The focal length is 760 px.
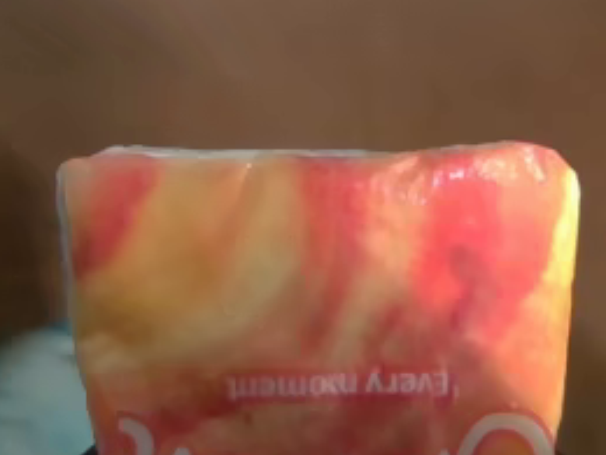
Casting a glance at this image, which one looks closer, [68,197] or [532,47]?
[68,197]

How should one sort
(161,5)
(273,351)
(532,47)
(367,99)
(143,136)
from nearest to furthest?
1. (273,351)
2. (143,136)
3. (161,5)
4. (367,99)
5. (532,47)

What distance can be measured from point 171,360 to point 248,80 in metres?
0.344

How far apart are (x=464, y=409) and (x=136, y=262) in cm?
3.3

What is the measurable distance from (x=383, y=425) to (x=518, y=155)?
0.094 ft

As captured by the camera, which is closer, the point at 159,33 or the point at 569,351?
the point at 159,33

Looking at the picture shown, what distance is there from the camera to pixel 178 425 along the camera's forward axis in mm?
71

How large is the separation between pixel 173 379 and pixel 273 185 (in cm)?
2.0

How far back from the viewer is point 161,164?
0.234 feet

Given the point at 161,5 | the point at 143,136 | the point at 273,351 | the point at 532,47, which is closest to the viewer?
the point at 273,351

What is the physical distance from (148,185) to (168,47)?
33.4cm

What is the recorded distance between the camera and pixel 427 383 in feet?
0.231

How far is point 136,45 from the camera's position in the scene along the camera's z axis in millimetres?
381

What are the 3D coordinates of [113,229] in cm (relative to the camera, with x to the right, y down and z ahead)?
(-1.8, 0.0, 7.0)

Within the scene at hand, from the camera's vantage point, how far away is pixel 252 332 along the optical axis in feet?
0.230

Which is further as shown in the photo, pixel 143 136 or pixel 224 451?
pixel 143 136

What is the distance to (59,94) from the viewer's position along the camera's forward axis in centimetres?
35.6

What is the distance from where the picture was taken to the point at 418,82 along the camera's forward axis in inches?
17.75

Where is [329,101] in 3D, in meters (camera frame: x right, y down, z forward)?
(0.015, -0.070, 0.420)

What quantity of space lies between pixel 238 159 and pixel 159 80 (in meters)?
0.323

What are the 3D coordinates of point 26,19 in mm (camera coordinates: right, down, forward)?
(-132, -100, 360)

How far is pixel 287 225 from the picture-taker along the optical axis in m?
0.070

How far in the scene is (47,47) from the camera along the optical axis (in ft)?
1.183
